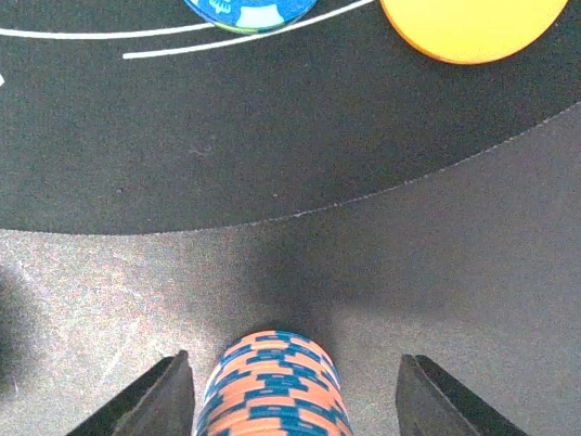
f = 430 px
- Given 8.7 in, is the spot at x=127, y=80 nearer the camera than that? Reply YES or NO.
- YES
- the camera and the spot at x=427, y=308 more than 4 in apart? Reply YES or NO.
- YES
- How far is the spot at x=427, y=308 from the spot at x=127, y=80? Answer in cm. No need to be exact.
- 10 cm
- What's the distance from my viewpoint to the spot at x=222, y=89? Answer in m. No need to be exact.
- 0.11 m
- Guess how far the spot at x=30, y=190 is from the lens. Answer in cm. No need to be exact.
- 11 cm
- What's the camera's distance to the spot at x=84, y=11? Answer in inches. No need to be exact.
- 4 in
